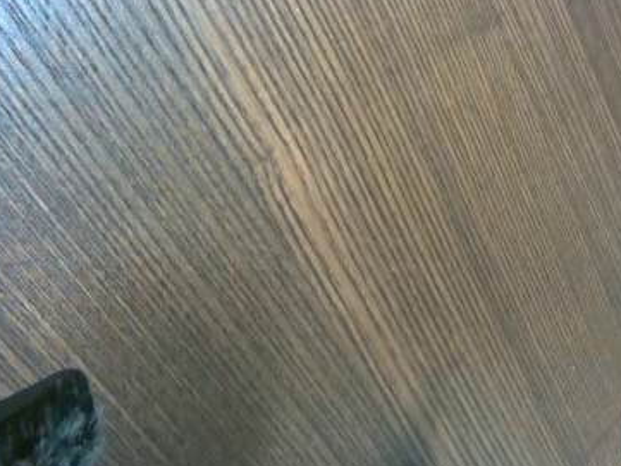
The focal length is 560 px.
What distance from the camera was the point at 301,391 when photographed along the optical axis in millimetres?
155

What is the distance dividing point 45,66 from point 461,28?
0.119 m

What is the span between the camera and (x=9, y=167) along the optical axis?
123 millimetres

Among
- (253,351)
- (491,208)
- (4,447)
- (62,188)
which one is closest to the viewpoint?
(4,447)

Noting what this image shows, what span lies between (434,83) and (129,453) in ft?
0.427

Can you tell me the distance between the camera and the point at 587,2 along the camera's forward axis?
7.72 inches

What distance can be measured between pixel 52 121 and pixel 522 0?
151 millimetres

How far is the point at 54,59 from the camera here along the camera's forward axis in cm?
12.5

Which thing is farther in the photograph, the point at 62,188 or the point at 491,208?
the point at 491,208

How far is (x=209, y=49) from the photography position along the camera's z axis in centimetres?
13.9

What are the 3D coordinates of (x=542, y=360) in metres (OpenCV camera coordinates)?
(0.084, 0.046, 0.195)

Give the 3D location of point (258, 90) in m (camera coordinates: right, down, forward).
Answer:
(-0.013, -0.037, 0.145)

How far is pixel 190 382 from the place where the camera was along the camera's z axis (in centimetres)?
14.2

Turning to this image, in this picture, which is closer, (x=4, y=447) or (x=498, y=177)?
(x=4, y=447)

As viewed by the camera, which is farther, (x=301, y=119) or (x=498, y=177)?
(x=498, y=177)

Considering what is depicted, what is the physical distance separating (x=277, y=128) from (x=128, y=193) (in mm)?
41

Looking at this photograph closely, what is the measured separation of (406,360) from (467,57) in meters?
0.097

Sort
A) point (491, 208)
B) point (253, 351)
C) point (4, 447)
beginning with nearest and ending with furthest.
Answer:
point (4, 447)
point (253, 351)
point (491, 208)

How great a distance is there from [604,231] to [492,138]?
0.067 metres

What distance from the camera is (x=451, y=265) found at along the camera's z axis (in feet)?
0.574

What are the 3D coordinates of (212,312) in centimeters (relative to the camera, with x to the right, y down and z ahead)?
(-2.4, 2.0, 14.4)

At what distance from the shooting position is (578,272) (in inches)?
7.90

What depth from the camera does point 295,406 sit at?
0.155 meters
